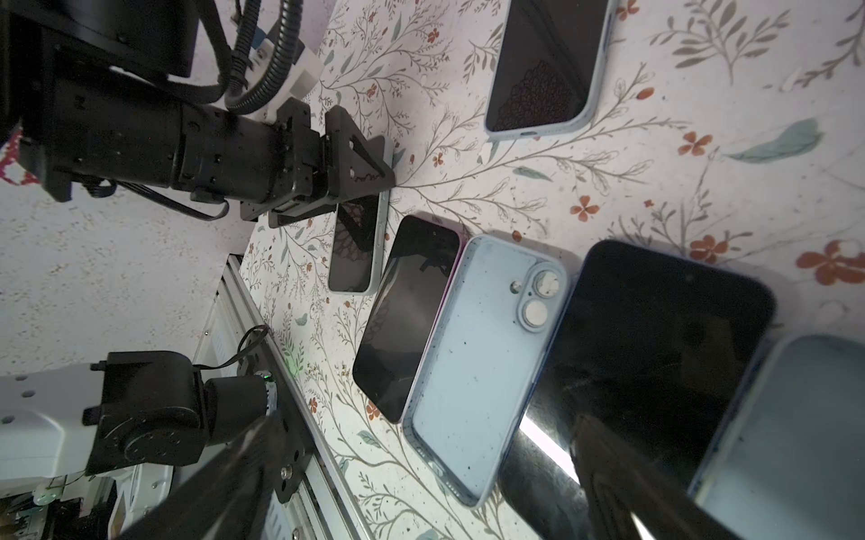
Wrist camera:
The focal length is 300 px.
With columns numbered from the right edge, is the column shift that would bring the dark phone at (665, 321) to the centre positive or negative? Positive.
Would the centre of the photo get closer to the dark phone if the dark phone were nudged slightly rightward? No.
